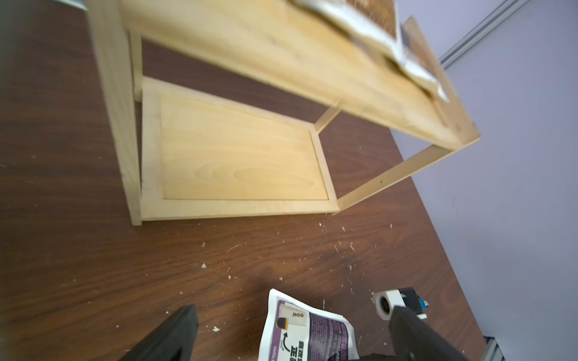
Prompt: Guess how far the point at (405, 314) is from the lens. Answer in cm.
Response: 8.3 cm

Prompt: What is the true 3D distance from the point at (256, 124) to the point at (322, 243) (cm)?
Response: 21.5 cm

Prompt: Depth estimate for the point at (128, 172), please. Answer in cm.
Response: 13.6 cm

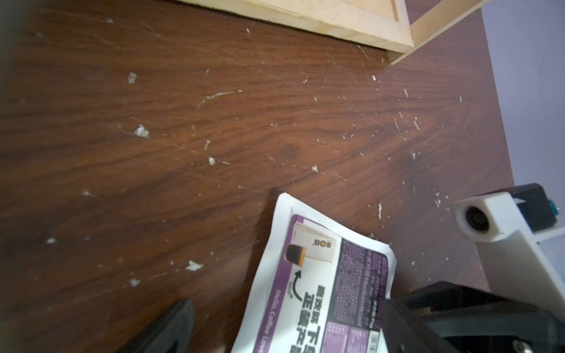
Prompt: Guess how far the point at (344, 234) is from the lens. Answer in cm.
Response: 14.5 cm

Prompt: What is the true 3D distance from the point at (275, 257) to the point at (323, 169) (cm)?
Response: 7.0 cm

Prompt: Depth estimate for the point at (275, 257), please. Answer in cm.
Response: 11.8 cm

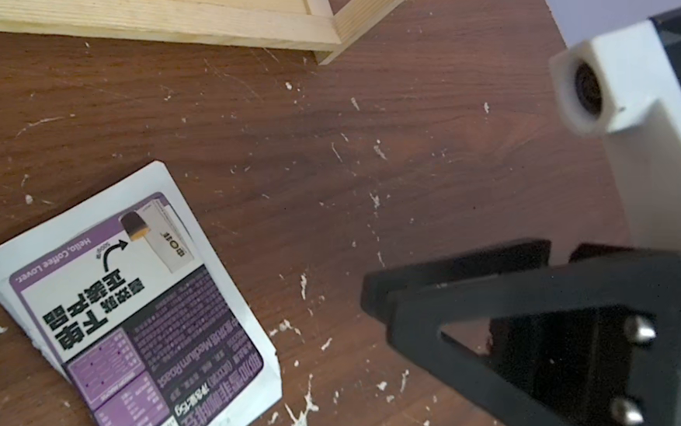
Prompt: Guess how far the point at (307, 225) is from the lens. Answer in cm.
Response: 30.8 cm

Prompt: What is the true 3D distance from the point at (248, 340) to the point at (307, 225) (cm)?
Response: 8.0 cm

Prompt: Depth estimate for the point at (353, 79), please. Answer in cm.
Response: 37.5 cm

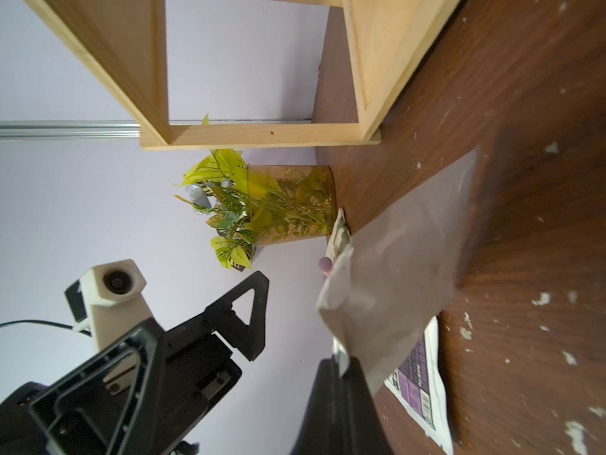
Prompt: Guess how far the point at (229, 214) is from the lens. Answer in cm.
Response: 50.3 cm

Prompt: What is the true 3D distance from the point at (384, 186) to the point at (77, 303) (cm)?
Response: 29.5 cm

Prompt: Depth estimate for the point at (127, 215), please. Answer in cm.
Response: 68.8 cm

